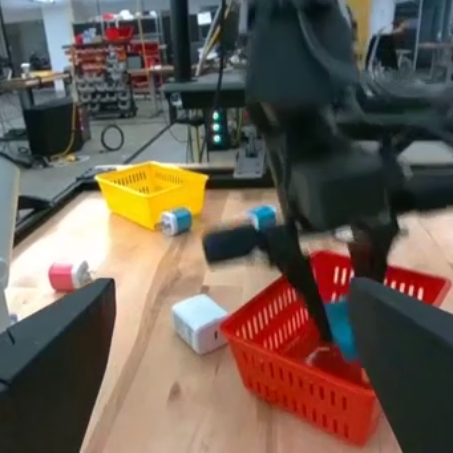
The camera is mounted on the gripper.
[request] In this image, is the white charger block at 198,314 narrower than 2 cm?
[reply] No
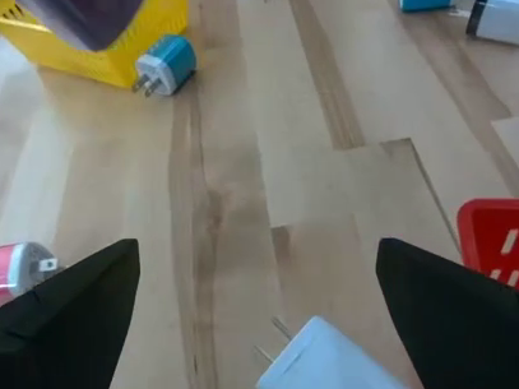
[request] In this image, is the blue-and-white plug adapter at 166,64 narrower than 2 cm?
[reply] No
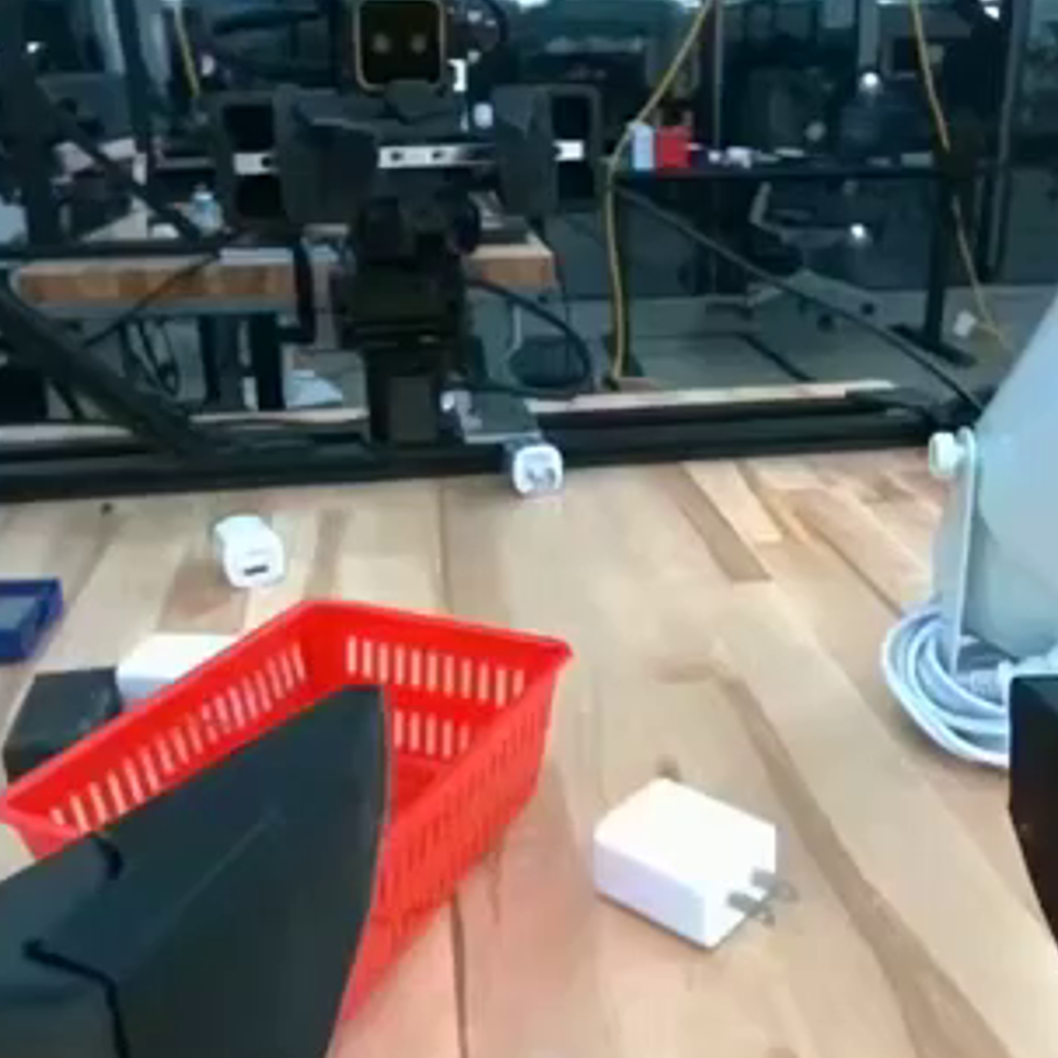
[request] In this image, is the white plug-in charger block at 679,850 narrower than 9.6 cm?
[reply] Yes
